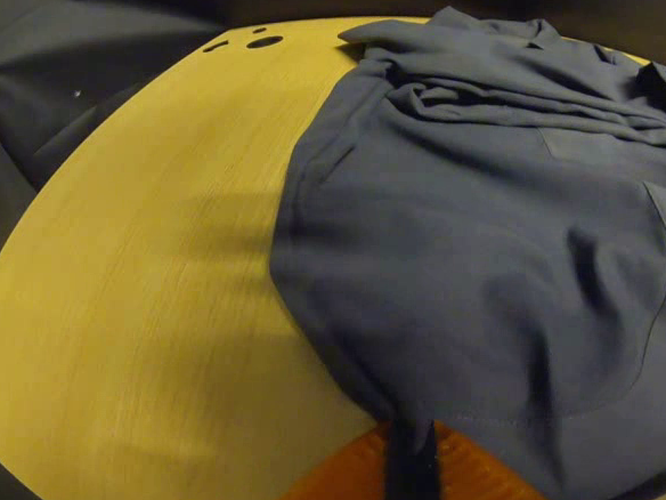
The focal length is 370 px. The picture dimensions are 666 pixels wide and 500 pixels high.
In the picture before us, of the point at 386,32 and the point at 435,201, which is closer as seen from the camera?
the point at 435,201

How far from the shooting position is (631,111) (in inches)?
8.31

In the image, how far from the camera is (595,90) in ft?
0.791

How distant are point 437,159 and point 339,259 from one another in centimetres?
10.3

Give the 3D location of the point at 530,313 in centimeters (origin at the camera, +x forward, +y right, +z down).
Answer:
(14.1, 8.6, 3.2)

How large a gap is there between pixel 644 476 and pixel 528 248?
14.3 centimetres

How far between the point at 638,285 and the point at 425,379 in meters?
0.119

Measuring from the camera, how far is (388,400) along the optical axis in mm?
137

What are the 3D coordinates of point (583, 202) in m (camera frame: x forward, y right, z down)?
(0.172, 0.141, -0.034)

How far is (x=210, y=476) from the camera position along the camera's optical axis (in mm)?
130

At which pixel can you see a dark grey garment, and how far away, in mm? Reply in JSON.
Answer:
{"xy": [519, 241], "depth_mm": 168}

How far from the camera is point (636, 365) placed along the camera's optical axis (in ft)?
0.369

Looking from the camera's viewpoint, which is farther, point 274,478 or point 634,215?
point 634,215

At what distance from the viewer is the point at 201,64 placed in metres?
0.449

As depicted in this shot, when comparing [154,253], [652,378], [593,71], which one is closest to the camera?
[652,378]

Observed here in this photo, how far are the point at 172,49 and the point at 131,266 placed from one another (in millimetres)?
590

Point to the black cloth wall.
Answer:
(143, 24)

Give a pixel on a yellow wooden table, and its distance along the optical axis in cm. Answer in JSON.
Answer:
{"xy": [143, 275], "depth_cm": 21.3}

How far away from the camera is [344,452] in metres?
0.109

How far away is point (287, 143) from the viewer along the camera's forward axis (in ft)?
0.883
